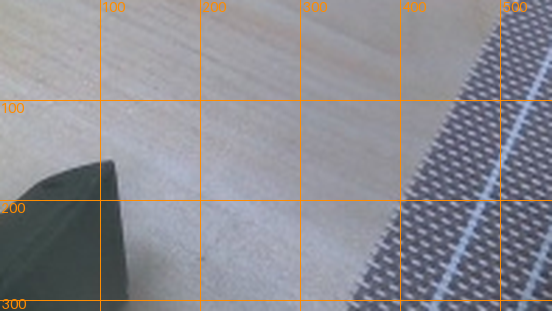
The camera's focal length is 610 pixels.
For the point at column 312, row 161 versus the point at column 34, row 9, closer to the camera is the point at column 312, row 161.
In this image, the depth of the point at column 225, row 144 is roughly 11.6 cm.
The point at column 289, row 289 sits 10.1 cm from the camera.
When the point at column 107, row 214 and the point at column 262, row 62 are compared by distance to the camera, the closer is the point at column 107, row 214.
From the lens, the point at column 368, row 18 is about 12.9 cm away.
